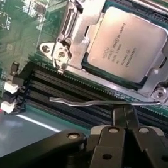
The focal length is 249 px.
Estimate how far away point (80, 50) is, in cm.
15.4
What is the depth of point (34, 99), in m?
0.184
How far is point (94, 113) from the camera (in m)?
0.183
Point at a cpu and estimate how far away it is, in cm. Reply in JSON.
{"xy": [127, 48], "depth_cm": 14.7}
